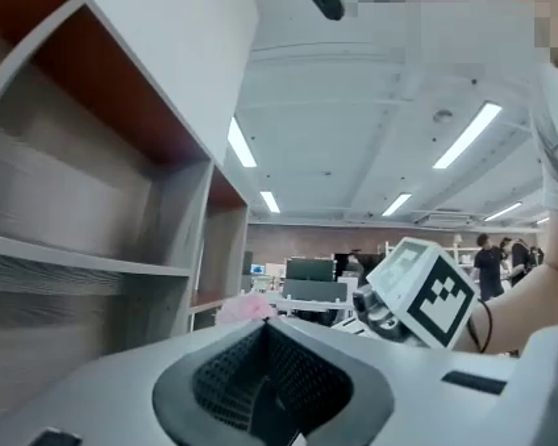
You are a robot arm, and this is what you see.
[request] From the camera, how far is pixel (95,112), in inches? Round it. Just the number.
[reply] 8
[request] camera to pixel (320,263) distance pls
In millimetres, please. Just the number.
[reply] 2493
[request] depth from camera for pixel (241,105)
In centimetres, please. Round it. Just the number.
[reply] 188
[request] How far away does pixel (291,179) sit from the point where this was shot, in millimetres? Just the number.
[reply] 3784
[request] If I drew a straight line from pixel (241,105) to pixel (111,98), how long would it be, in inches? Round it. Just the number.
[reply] 79
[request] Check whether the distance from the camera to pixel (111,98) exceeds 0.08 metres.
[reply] Yes.
